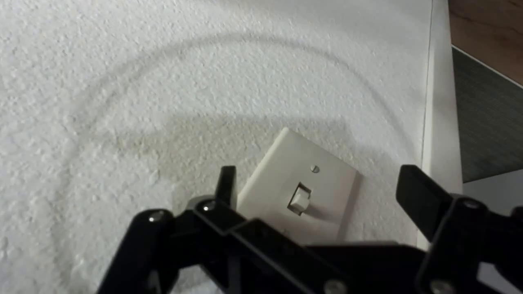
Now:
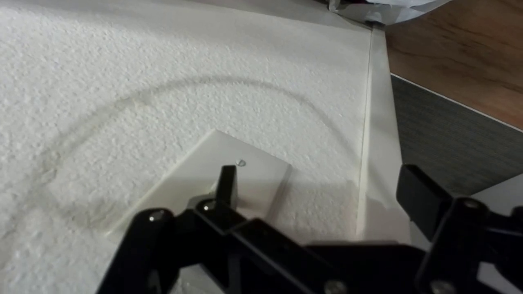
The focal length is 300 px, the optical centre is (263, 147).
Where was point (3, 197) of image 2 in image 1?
[122, 198]
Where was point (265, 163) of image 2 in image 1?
[336, 168]
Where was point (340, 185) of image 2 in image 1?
hidden
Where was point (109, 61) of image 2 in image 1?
[183, 41]
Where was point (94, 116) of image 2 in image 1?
[180, 110]
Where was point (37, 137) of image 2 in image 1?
[137, 134]
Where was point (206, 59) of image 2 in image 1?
[271, 36]
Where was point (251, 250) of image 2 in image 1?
on the gripper
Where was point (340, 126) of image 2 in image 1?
[401, 123]
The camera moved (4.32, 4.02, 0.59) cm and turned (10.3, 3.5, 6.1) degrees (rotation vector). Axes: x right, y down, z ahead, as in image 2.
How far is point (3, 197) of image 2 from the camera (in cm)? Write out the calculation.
Match in image 1: (122, 198)
Lens distortion: small
Corrected for the turn = (122, 198) rotated by (-10.3, -3.5, -6.1) degrees = (100, 276)
Shift in x = 100 − 3 = 97 px
Pixels from centre = 100 − 263 = -163 px
Depth = (focal length × move right − pixels from centre × move ahead) / shift = (300 × 4.32 − (-163) × 0.59) / 97 = (1296 − (-96.17)) / 97 = 1392.17 / 97 = 14.4 cm
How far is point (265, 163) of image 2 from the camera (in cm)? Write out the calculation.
Match in image 1: (336, 168)
Lens distortion: small
Corrected for the turn = (336, 168) rotated by (-10.3, -3.5, -6.1) degrees = (323, 216)
Shift in x = 323 − 265 = 58 px
Pixels from centre = 323 − 263 = 60 px
Depth = (focal length × move right − pixels from centre × move ahead) / shift = (300 × 4.32 − 60 × 0.59) / 58 = (1296 − 35.4) / 58 = 1260.6 / 58 = 21.7 cm
